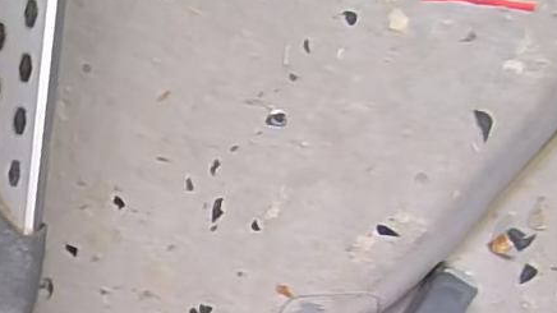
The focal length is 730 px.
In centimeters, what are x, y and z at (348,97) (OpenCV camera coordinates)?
(9.4, -7.9, 97.6)

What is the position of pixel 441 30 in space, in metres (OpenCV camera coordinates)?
(0.215, -0.167, 0.954)

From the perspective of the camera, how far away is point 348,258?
3.270ft

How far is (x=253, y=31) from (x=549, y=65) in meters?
0.39

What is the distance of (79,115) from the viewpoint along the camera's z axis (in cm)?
100.0

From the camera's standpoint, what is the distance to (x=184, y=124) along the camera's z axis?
0.99 meters

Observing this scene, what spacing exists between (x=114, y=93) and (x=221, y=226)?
0.23 m

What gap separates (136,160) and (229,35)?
0.21m

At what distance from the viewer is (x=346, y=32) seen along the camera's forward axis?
961mm

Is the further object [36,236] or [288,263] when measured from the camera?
[288,263]

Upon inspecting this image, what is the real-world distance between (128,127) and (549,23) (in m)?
0.58

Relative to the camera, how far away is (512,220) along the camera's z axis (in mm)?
969

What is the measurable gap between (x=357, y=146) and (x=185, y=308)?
1.060ft

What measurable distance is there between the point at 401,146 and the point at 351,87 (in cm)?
10.4

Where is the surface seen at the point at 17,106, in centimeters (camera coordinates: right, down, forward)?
(-24.9, -4.8, 69.7)

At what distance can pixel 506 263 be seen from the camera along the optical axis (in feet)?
3.19

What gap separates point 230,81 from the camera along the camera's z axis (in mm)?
978

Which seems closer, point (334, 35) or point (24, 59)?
point (24, 59)

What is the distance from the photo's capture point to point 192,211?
992 millimetres

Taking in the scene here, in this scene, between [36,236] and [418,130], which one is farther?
[418,130]

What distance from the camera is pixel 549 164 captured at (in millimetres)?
962
